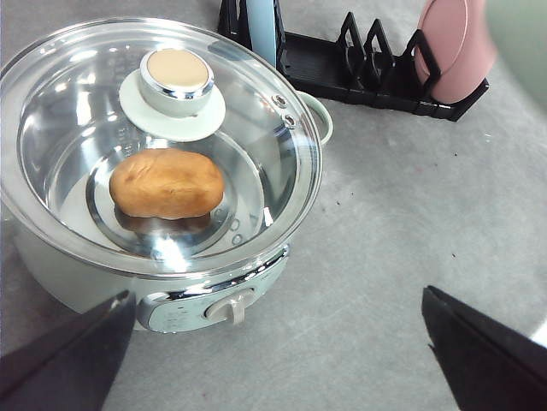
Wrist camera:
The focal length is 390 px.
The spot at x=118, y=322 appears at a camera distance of 96 millimeters.
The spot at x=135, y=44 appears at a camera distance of 340 millimeters.
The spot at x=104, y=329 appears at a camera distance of 90 millimeters.
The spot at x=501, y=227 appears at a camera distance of 562 millimeters.
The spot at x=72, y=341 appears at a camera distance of 80 millimeters.
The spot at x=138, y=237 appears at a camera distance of 356 millimeters.
